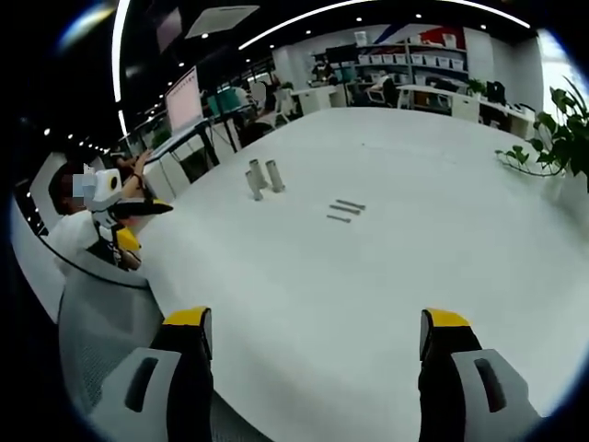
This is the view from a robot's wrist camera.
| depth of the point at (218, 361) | 164 mm |
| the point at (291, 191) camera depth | 385 mm |
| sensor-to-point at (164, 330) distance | 49 mm |
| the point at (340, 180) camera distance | 378 mm |
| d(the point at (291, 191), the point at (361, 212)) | 154 mm |
